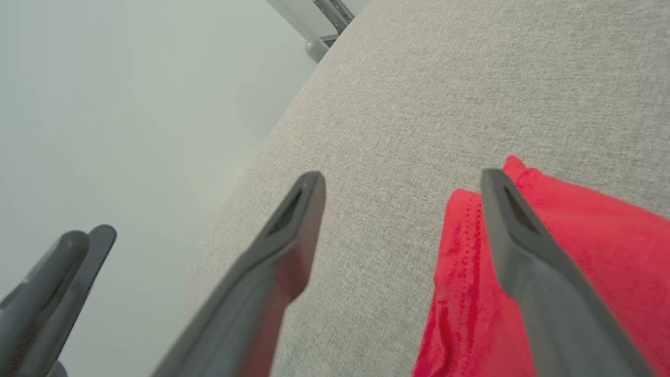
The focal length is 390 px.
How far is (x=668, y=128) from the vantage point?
5.95 inches

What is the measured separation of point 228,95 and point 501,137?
0.64 m

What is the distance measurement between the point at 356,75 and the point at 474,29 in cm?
13.9

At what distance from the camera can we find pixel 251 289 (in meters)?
0.08

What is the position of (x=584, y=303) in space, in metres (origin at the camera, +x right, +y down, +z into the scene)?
(0.039, 0.018, 0.059)

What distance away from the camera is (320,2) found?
1.09m

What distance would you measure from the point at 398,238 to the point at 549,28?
16.7 cm

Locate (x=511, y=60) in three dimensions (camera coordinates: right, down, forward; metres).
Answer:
(0.115, -0.084, 0.240)

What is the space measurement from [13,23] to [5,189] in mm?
230

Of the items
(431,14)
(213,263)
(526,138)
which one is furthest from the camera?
(213,263)

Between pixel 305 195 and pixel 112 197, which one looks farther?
pixel 112 197

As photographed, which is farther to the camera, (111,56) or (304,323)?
(111,56)

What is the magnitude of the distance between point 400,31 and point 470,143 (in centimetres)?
19.5

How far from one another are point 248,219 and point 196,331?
0.33 m

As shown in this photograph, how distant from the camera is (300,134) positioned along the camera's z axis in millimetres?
417

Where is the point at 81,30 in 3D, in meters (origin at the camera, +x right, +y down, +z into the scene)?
(-0.384, -0.241, 0.621)

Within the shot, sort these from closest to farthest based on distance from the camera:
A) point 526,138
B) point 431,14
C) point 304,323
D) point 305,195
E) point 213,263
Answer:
point 305,195, point 526,138, point 304,323, point 431,14, point 213,263

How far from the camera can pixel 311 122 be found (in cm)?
41.2

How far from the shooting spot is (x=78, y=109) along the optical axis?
63.2cm

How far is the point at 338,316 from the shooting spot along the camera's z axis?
9.86 inches

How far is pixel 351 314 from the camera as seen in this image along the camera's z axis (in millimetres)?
243

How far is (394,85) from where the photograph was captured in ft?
1.07

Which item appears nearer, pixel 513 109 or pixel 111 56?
pixel 513 109
